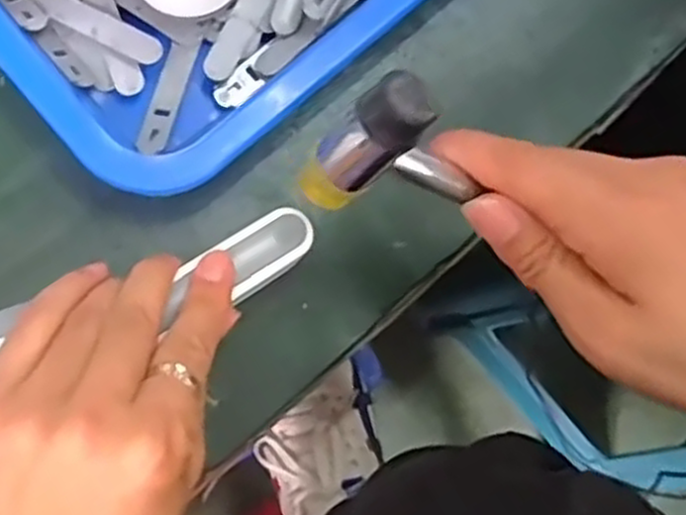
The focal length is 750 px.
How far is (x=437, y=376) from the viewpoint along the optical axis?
1.124m

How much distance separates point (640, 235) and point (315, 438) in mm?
396

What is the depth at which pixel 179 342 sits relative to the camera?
0.277m

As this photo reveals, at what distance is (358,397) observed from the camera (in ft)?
2.146

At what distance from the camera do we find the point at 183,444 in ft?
0.841

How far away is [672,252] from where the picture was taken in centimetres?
25.9

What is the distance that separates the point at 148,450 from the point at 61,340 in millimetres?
54

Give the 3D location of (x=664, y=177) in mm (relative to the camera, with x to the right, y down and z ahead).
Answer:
(104, -28, 268)

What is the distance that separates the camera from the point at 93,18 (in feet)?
1.147

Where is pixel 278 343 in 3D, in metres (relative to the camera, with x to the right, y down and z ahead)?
(-0.032, 0.039, 0.357)

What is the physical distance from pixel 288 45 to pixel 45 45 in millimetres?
122

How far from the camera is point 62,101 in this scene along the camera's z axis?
0.320m

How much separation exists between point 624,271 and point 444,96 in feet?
0.551

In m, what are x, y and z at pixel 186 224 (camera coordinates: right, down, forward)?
(-0.077, -0.017, 0.357)

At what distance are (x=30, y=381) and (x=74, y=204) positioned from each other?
0.125 metres

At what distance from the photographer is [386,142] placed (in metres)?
0.253

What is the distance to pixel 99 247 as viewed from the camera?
35.1 centimetres

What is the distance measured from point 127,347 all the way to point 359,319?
133mm
